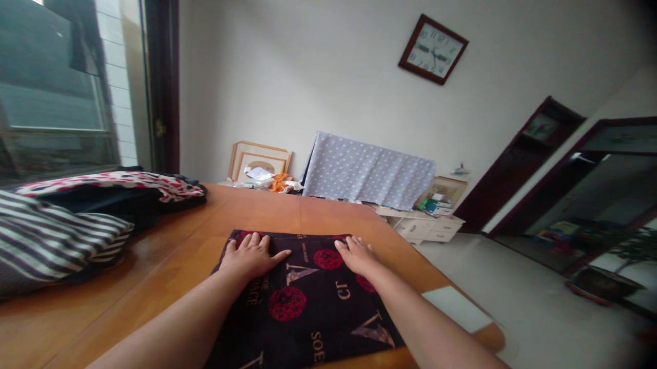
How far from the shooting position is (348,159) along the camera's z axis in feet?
4.719

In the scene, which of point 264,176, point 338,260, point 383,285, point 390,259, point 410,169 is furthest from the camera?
point 410,169

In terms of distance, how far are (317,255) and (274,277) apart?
0.411 ft

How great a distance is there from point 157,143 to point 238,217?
43.19 inches

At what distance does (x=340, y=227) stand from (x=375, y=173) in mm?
1084

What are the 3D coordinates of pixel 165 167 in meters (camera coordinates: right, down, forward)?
(-1.192, -0.213, 1.189)

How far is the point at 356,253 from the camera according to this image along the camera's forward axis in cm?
39.8

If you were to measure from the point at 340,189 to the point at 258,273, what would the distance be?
1289 millimetres

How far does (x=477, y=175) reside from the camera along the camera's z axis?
2252 millimetres

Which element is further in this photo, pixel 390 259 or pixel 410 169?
pixel 410 169

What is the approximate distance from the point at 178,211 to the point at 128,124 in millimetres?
1181

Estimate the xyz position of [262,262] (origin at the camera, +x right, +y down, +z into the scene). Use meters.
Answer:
(-0.143, 0.207, 0.349)

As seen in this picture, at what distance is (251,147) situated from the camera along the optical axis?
1436mm

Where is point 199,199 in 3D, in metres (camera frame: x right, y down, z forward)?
(-0.486, 0.051, 0.610)

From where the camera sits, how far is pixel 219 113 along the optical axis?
1.449 m

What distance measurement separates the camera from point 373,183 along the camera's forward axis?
1.637 metres

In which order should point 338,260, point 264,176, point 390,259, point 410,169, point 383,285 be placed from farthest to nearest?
point 410,169 → point 264,176 → point 390,259 → point 338,260 → point 383,285

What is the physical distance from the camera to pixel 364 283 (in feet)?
1.291

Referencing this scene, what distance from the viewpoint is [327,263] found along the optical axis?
427 mm

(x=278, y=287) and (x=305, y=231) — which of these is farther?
(x=305, y=231)

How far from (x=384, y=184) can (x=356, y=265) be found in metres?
1.453

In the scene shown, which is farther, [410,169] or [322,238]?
[410,169]

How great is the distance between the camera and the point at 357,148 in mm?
1410
